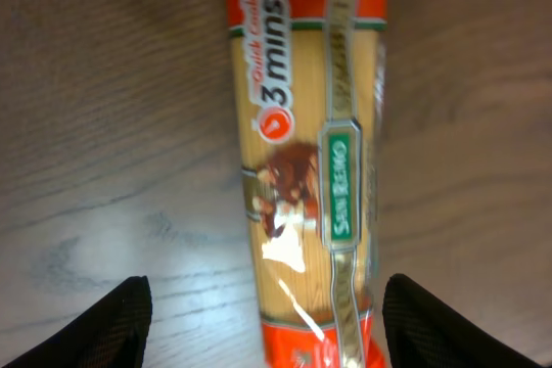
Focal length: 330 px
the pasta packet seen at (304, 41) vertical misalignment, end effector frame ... up by 6.7 centimetres
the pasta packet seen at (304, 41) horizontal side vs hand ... right
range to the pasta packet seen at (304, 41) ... 16.4 centimetres
